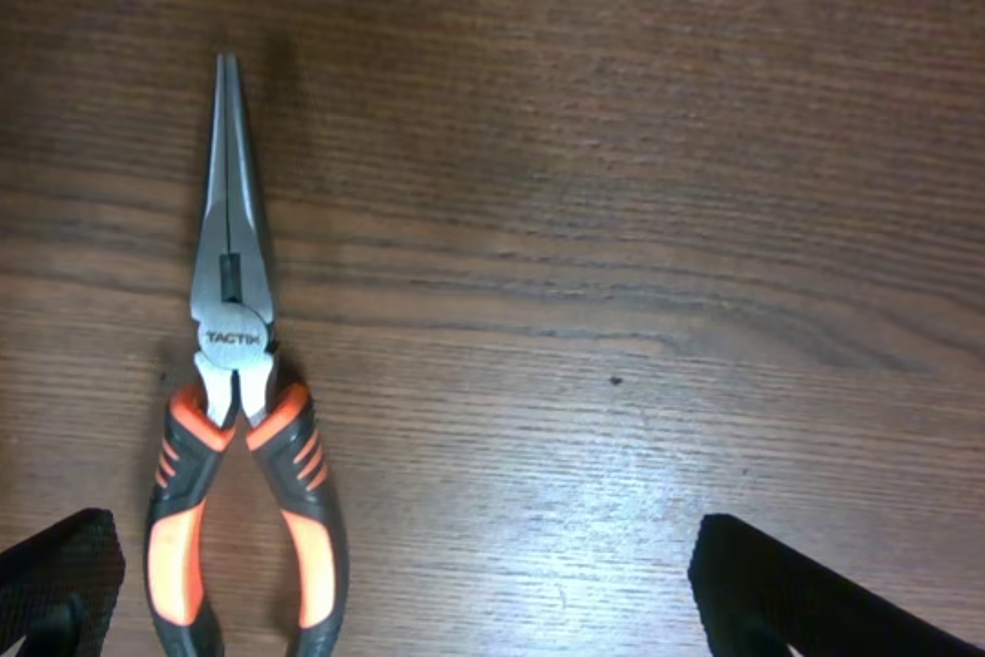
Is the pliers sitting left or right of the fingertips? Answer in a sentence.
The lateral correction needed for the pliers is to the left.
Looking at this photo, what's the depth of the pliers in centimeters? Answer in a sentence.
The distance between the camera and the pliers comes out to 13.4 centimetres.
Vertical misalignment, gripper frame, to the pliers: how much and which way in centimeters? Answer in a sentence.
The TCP, moving up or down in the tool frame to center on the pliers, needs to go 2.3 centimetres up.
